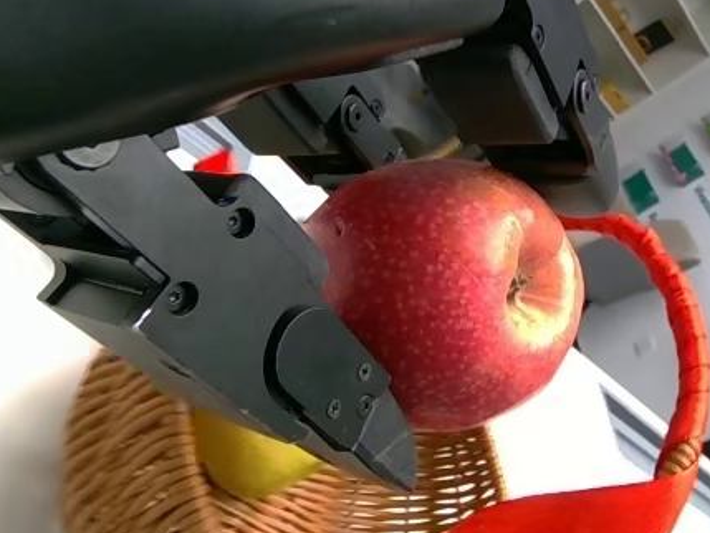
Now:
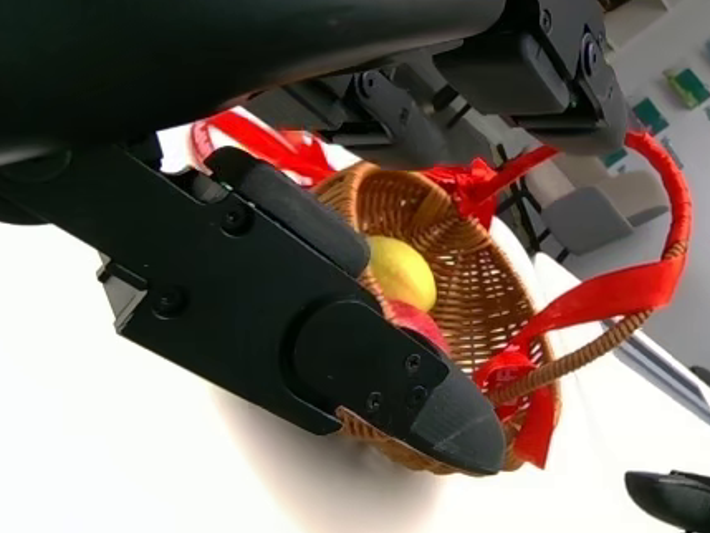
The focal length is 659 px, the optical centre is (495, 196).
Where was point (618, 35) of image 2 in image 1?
[656, 78]
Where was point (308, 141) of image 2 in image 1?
hidden
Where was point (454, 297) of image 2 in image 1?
hidden
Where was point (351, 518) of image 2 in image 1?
out of view
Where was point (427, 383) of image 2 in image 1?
on the gripper
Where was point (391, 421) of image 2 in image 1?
on the gripper
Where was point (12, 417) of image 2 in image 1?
out of view
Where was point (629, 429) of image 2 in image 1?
out of view
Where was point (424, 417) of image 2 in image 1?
on the gripper
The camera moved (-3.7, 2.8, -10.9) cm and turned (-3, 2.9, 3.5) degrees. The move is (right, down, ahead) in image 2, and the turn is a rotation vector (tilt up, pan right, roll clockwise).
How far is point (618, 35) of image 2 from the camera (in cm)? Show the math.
In image 1: (656, 78)
Lens distortion: small
Without the rotation = (656, 78) rotated by (3, -2.9, -3.5) degrees = (614, 35)
Disparity in x = 614 - 618 = -4 px, too small to triangulate
Depth by eye ~ 404.6 cm
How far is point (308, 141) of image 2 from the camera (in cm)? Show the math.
In image 1: hidden, so can't triangulate
Depth by eye ~ 46.1 cm
